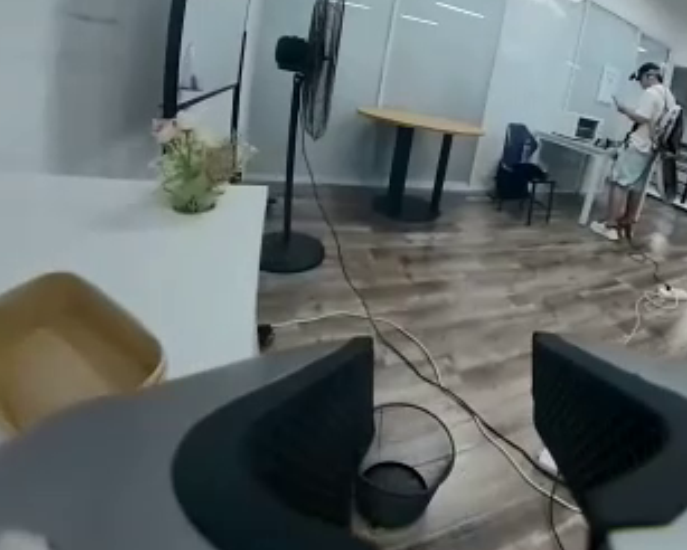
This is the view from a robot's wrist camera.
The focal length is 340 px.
### how far away is the bin at (401, 466) from the camera in this shot
Measure in metres.
0.98 meters

### Depth check: is the spot at pixel (213, 166) in front of the spot at pixel (285, 90) from the camera's point of view? Answer yes or no.
Yes

### I need to know if the spot at pixel (401, 372) is closer than 3 meters to the camera. Answer yes or no.
Yes

### In this picture, how far from the camera is the spot at pixel (345, 130) in metres?
2.79 meters

### What depth would a depth sensor at the camera report for the spot at pixel (292, 155) in metres?
1.64 meters

### distance camera the spot at pixel (323, 231)
Measure in metres.
2.23 meters

### What's the camera's distance to the spot at pixel (455, 401) in metres?
1.16 meters

